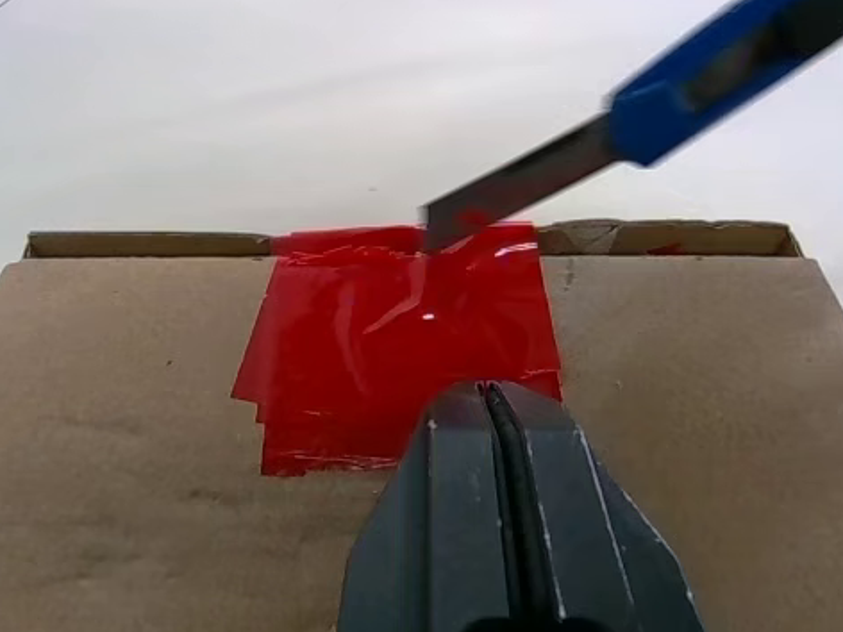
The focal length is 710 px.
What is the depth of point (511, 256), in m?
0.123
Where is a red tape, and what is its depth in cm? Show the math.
Position in the image: (400, 354)
Edge pixels: (243, 360), (550, 326)
Apparent span = sqrt((550 - 243)**2 + (360 - 326)**2) = 309 px
True span ~ 4.9 cm
Depth = focal length * true span / apparent span = 710 * 4.9 / 309 = 11.3 cm
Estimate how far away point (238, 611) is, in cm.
8.6
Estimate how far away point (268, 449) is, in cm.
10.1
